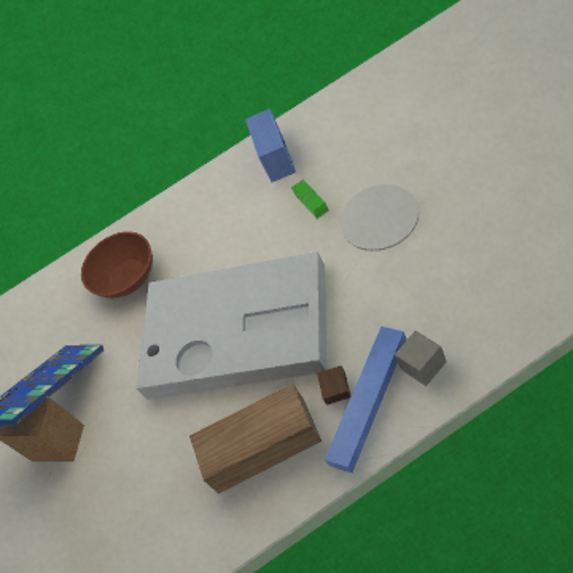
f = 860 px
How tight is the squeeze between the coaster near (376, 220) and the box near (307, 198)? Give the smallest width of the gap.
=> 0.020 m
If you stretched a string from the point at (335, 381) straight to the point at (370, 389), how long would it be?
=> 0.042 m
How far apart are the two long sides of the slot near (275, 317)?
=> 0.024 m
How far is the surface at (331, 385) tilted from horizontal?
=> 1 degree
